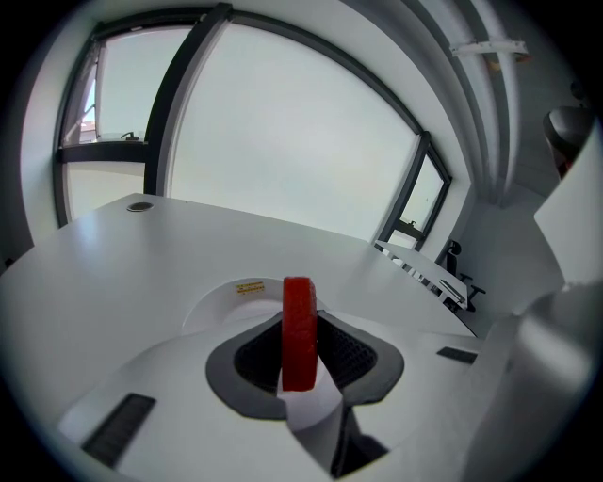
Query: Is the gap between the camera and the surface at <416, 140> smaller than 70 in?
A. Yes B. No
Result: A
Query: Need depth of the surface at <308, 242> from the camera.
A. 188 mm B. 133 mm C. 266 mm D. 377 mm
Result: D
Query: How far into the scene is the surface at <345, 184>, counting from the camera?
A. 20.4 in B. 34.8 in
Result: B
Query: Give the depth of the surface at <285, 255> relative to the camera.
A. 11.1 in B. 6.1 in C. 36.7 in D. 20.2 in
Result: A
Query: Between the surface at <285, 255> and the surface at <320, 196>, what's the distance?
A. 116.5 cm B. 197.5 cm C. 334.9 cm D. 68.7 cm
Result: D
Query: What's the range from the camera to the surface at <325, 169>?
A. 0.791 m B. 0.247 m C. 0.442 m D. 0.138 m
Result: A
